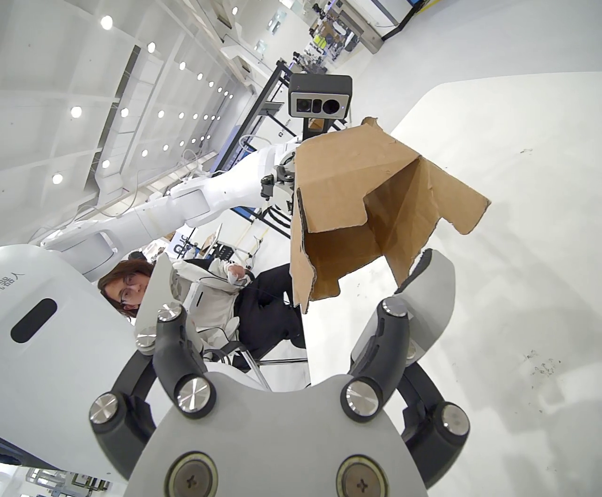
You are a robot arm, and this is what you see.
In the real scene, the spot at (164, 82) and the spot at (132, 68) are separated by 0.70 m, point to point.
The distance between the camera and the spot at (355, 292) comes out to 0.42 m.
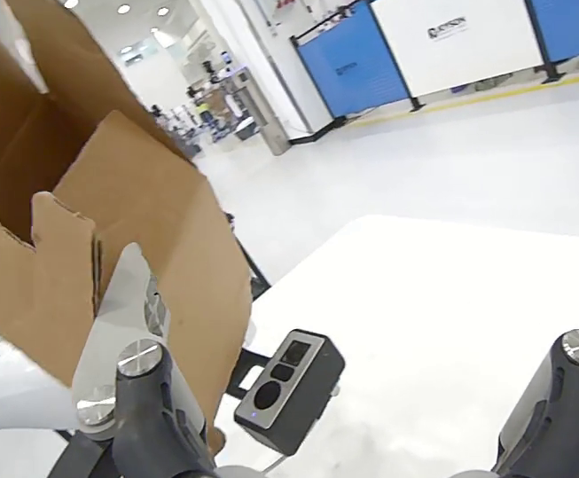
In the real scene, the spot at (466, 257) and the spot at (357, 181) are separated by 2.58 m, point to point.
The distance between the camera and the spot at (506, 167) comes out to 2.05 m.
